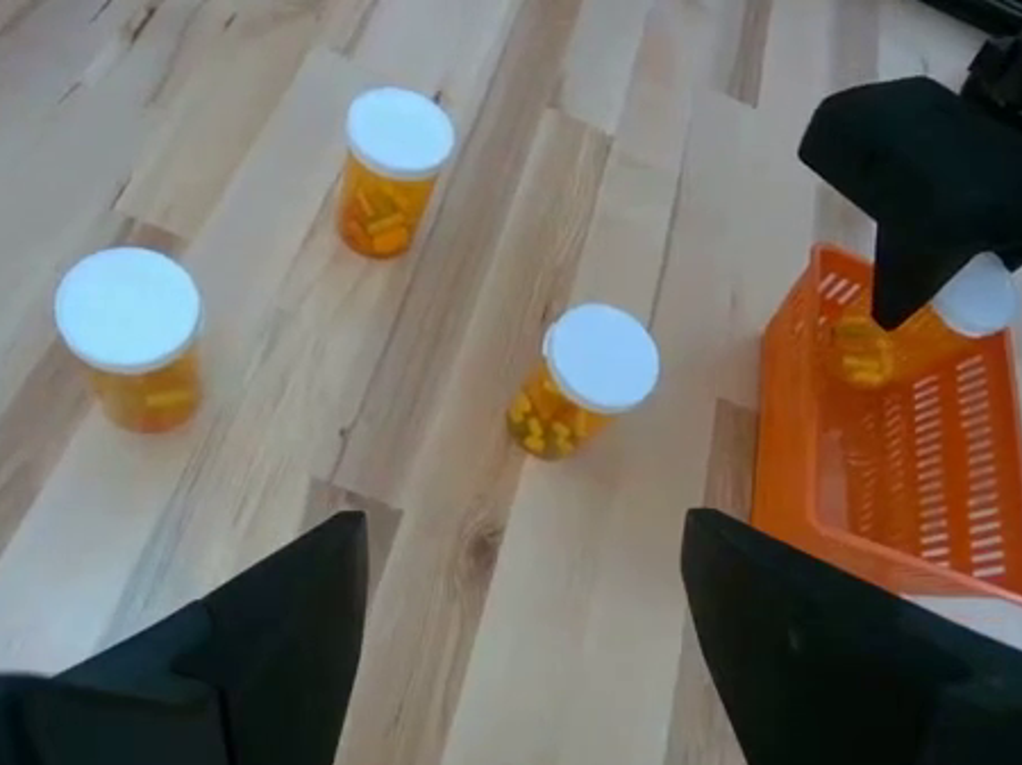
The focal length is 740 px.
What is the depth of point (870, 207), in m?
0.228
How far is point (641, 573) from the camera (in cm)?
32.3
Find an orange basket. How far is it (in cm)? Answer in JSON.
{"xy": [893, 489], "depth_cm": 37.7}
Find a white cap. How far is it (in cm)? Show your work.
Pixel: (600, 350)
Edge pixels: (561, 317), (643, 399)
Span in the image = √((643 - 561)² + (399 - 317)²) = 116 px
Physical span ≈ 4.4 cm
Depth = focal length × physical span / span in the image = 740 × 4.4 / 116 = 28.1 cm
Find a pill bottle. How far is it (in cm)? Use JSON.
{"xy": [126, 305], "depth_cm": 24.0}
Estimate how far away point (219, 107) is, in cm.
36.6
